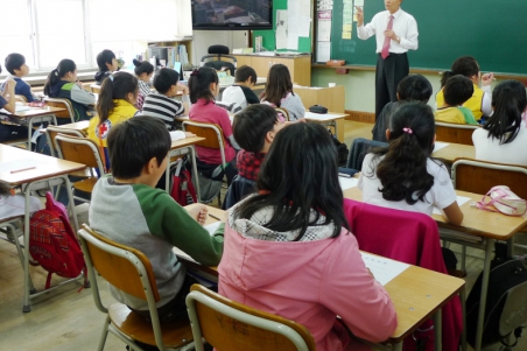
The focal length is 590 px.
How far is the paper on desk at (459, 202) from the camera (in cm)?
252.6
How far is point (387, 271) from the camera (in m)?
1.833
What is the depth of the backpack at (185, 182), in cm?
408.6
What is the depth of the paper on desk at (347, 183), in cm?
280.5
